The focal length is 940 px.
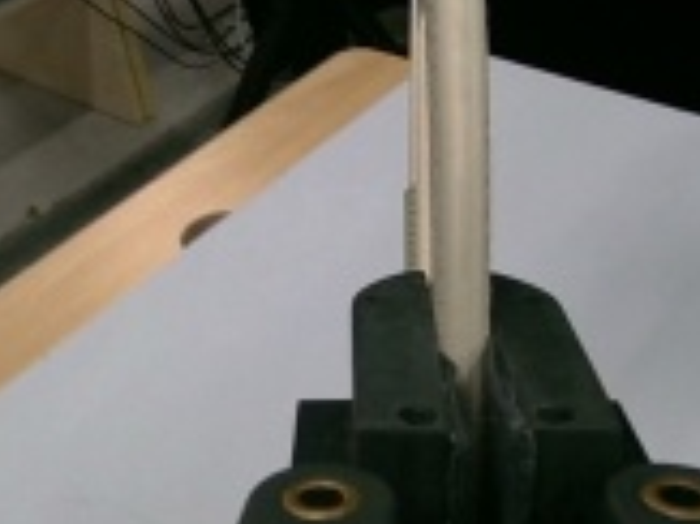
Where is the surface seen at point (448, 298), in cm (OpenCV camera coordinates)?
(0.9, 0.4, 9.0)

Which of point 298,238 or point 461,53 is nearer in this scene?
point 461,53

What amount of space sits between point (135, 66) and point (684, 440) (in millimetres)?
1571

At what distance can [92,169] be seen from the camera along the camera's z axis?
1.780 metres

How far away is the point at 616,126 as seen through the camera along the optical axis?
628 millimetres

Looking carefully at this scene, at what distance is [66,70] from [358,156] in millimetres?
1488

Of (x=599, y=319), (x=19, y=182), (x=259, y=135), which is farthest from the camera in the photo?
(x=19, y=182)

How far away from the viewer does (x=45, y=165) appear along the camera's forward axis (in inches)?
71.34

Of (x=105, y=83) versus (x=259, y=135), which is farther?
(x=105, y=83)

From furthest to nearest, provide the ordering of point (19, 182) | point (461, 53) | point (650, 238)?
point (19, 182) > point (650, 238) > point (461, 53)

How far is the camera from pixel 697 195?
1.840 ft

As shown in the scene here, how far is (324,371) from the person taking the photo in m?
0.483

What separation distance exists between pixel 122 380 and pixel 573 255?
260 millimetres

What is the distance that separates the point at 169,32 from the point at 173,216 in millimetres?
1403

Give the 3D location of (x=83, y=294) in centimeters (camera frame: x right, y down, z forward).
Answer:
(-16.6, 2.0, 58.0)

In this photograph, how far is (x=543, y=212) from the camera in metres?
0.565

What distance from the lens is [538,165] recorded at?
1.980 feet

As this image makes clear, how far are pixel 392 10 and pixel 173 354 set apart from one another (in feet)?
4.020

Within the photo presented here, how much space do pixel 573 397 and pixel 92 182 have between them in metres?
1.746

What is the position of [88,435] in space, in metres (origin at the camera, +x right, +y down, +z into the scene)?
(-0.131, 0.087, 0.465)

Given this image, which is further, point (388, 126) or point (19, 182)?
point (19, 182)

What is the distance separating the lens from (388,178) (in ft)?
1.996

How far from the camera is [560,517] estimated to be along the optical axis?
0.255 feet
